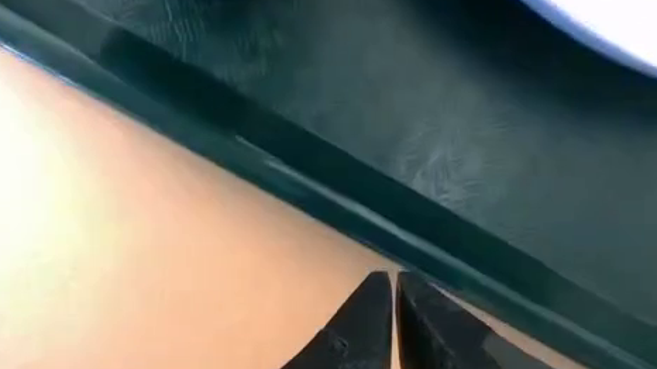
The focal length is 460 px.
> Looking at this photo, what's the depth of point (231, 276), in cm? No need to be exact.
Point (231, 276) sits about 16 cm away.
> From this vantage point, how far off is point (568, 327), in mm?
159 mm or so.
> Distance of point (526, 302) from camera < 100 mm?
No
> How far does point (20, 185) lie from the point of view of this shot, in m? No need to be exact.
The depth is 0.16 m.
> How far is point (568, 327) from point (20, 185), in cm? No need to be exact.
About 20 cm, straight-line.
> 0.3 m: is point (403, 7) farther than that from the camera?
No
